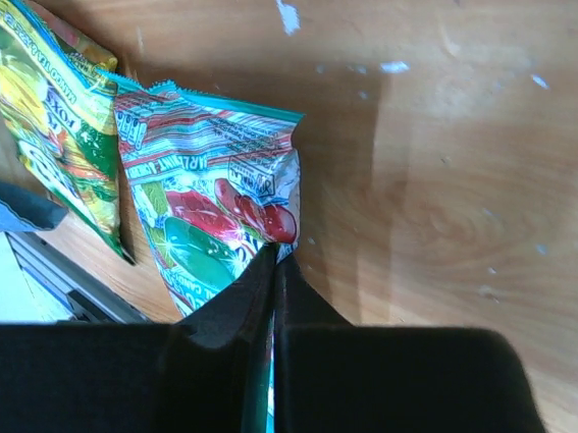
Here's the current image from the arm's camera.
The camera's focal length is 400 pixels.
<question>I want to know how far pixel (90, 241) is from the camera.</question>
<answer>~0.353 meters</answer>
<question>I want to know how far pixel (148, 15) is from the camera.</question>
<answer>~0.176 meters</answer>
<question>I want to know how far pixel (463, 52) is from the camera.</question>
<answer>~0.101 meters</answer>
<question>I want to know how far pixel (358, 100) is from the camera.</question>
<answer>~0.126 meters</answer>
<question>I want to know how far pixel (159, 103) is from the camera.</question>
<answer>~0.166 meters</answer>
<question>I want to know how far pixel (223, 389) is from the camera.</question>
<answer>~0.051 meters</answer>
